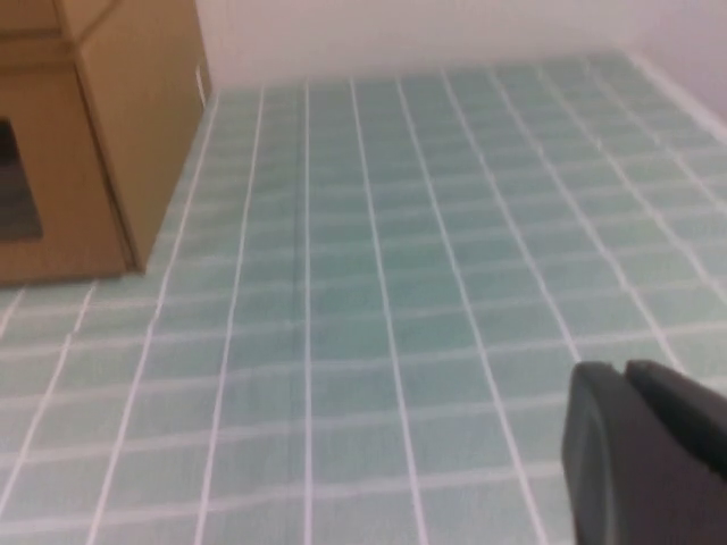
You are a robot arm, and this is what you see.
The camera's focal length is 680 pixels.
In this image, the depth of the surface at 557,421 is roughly 13 inches.
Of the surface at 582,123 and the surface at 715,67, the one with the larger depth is the surface at 715,67.
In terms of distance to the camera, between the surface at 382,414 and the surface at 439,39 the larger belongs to the surface at 439,39.
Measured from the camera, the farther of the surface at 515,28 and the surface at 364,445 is the surface at 515,28.
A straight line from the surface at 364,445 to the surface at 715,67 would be 27 inches long.
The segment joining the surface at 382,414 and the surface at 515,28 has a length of 22 inches.
